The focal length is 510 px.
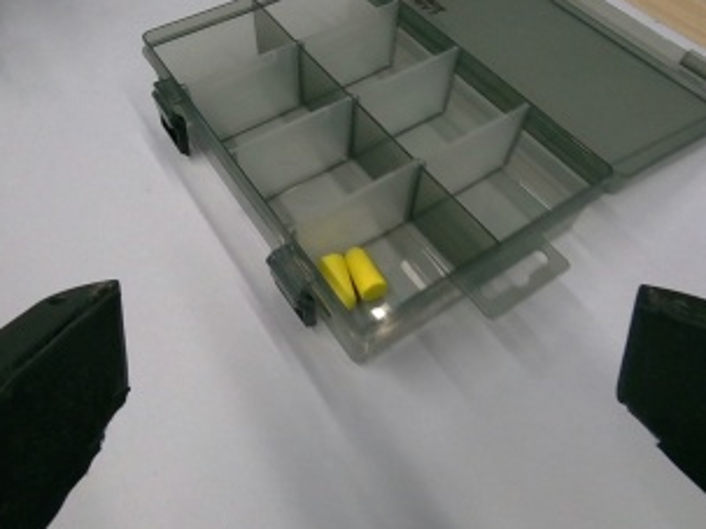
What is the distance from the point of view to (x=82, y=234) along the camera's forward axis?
0.779 feet

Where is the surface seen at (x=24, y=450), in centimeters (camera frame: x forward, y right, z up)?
(6.0, -4.0, -2.3)

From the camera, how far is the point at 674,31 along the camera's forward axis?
34.7 centimetres

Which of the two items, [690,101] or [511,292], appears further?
[690,101]

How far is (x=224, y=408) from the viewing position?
0.198 meters

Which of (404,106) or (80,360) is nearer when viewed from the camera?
(80,360)

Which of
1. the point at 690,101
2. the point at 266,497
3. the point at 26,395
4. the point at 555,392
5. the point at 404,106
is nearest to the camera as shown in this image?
the point at 26,395

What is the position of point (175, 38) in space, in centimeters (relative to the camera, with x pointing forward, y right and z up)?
(24.9, -9.0, 11.5)

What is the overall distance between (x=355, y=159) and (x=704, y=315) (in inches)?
7.91

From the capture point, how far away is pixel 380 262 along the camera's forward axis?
233mm

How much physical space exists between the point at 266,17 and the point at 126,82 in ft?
0.319

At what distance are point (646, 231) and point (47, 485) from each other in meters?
0.262

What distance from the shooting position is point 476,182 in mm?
260

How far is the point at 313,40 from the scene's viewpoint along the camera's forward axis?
25.5cm

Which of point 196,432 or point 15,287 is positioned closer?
point 196,432

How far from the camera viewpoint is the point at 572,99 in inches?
11.51

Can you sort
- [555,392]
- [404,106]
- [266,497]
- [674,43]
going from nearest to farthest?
[266,497]
[555,392]
[404,106]
[674,43]

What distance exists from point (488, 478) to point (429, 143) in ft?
0.546

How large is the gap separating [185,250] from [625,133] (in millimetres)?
238

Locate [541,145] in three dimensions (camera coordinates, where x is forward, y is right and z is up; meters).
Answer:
(0.238, 0.086, 0.055)

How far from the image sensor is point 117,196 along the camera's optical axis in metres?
0.249

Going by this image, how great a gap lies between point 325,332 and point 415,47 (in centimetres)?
17.7

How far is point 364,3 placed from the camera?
0.963 ft
